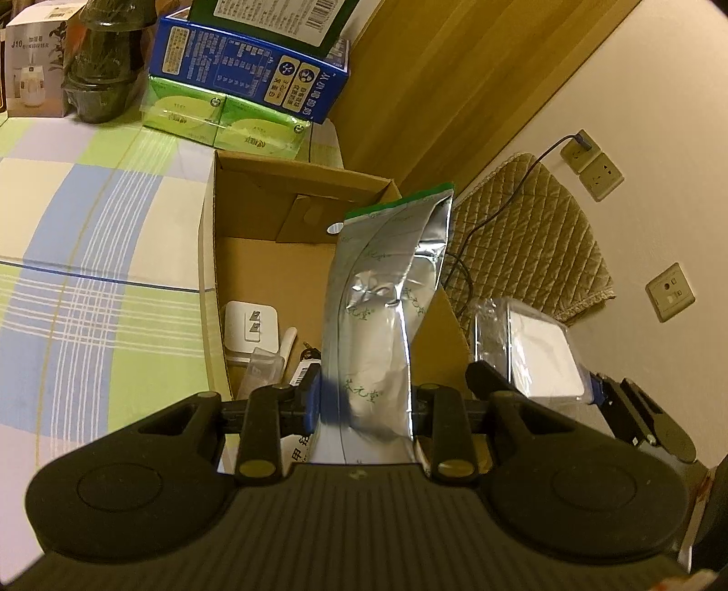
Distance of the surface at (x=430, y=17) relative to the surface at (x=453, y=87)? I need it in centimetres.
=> ~18.7 cm
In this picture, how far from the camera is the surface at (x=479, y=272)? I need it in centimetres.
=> ~77.7 cm
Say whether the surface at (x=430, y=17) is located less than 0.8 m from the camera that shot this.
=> yes
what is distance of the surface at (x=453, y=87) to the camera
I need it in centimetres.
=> ~63.6 cm
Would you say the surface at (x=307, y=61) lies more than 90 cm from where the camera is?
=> no
